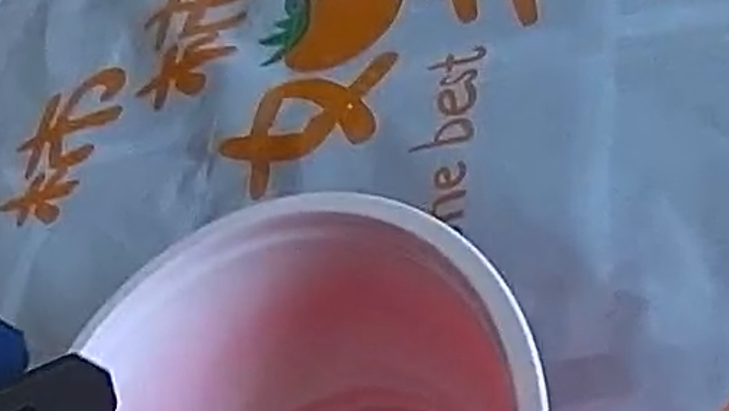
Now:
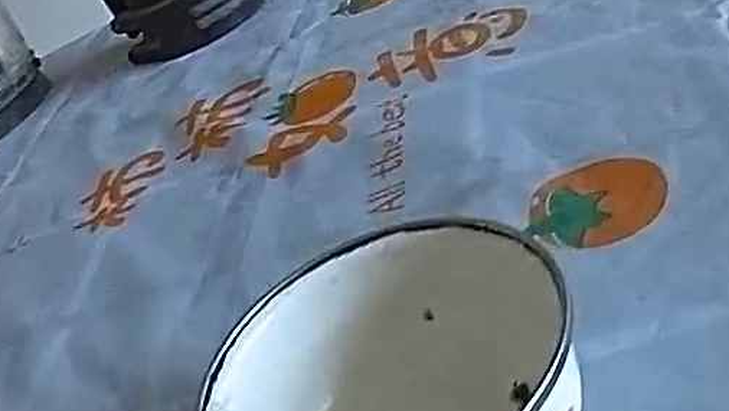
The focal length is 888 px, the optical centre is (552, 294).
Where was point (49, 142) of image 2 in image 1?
[15, 7]
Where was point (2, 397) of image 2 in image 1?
out of view
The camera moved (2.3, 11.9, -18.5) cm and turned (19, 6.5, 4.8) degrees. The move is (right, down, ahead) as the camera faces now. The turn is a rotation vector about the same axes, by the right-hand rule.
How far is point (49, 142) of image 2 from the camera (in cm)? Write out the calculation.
In image 1: (15, 7)
Lens distortion: too large to triangulate
Depth: about 59.9 cm
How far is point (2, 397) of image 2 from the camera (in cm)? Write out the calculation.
In image 1: out of view, so can't triangulate
Depth: about 35.4 cm
